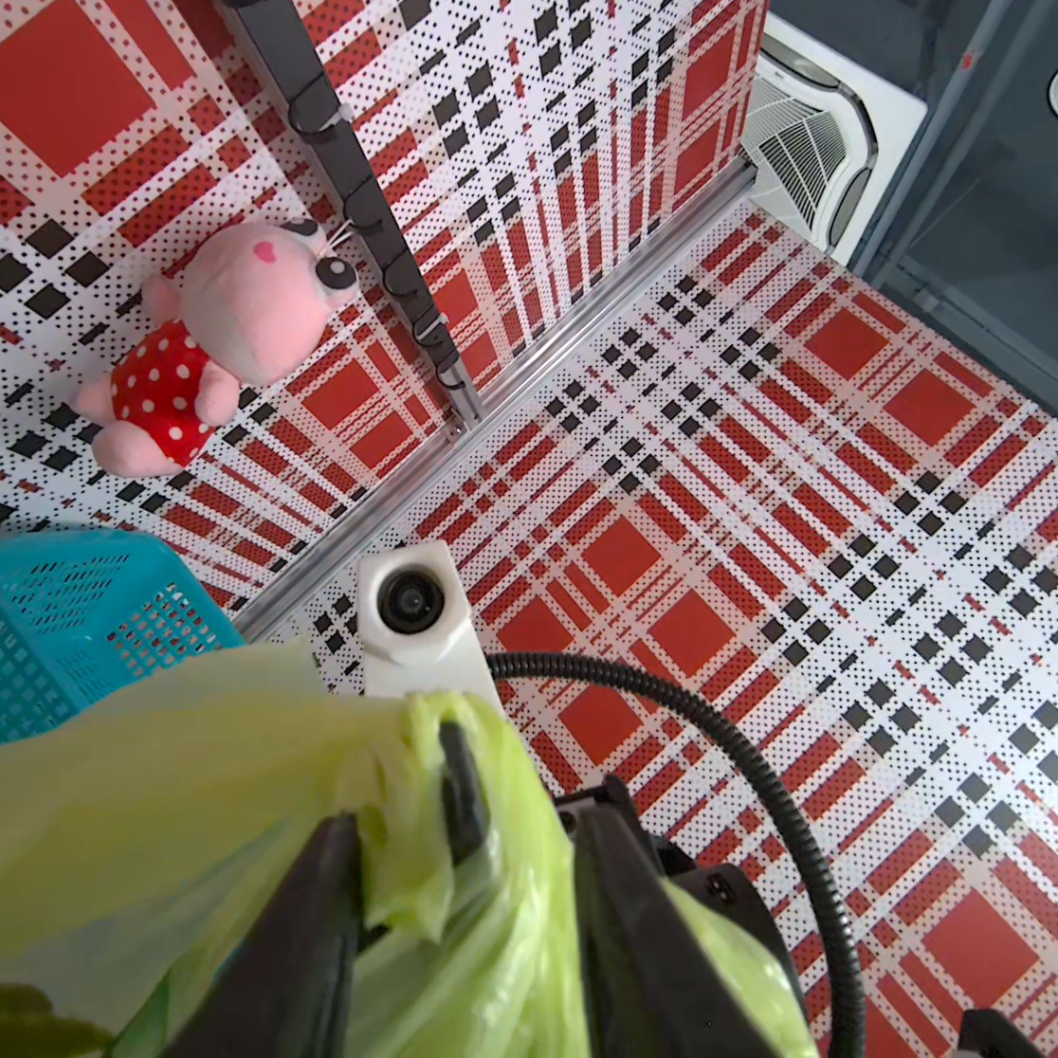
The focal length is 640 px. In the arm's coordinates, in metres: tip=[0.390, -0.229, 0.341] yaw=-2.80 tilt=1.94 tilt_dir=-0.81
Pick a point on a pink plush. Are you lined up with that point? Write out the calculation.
Pink plush: at (242, 320)
Spot straight below the gripper: (464, 844)
Error right in the image ≈ -0.222 m
Error up in the image ≈ 0.294 m
Image right, in the arm's axes = (cos(yaw), sin(yaw)) = (cos(-2.80), sin(-2.80)) = (-0.942, -0.335)
Image up, in the arm's axes = (-sin(yaw), cos(yaw)) = (0.335, -0.942)
Move = error right × image right + error up × image up = -0.222 × (-0.942, -0.335) + 0.294 × (0.335, -0.942) = (0.308, -0.203) m
New position = tip + move = (0.390, -0.229) + (0.308, -0.203) = (0.698, -0.432) m
Distance to move = √(0.308² + (-0.203)²) = 0.369 m
Lined up (within 0.02 m)? 0.369 ≥ 0.02, so no
